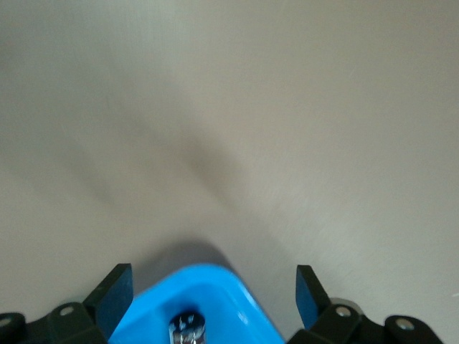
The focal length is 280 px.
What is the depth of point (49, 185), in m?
0.217
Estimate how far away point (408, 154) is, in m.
0.238
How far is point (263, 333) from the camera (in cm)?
23.5
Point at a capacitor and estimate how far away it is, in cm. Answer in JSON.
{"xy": [186, 328], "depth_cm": 21.7}
